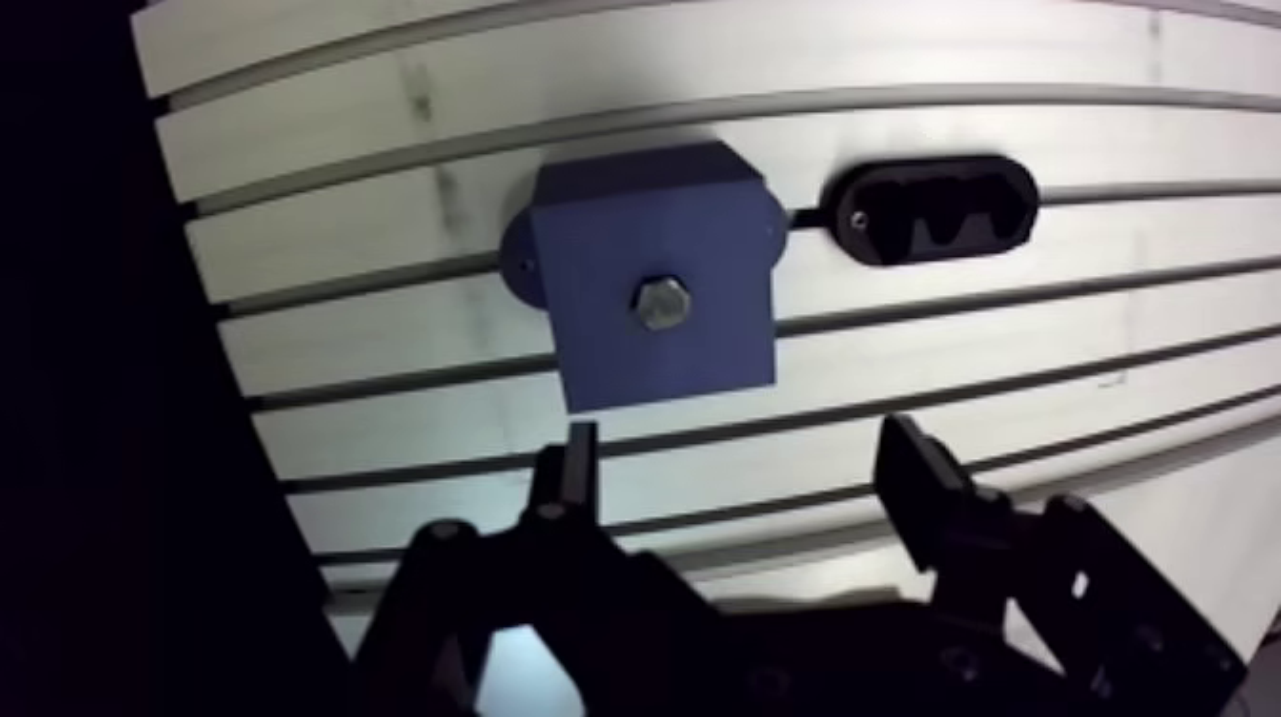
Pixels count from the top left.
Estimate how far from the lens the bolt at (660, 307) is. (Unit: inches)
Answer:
9.3in
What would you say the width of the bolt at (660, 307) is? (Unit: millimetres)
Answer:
19mm
